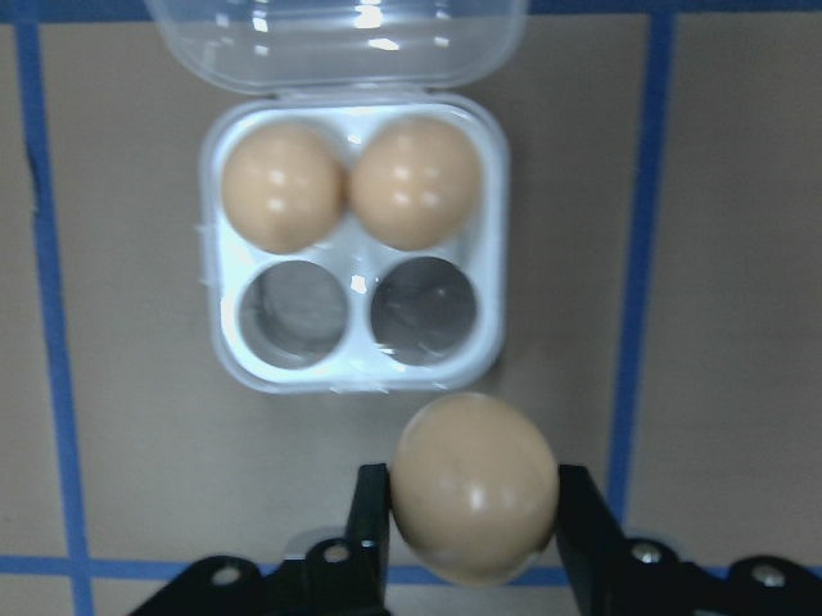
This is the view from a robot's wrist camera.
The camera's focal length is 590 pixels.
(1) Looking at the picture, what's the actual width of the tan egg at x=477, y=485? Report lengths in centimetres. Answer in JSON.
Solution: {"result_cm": 3.9}
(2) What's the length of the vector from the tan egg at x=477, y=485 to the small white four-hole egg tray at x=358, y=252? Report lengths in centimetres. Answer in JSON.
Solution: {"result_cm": 10.3}
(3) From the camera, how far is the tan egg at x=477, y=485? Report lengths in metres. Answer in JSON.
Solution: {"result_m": 0.129}
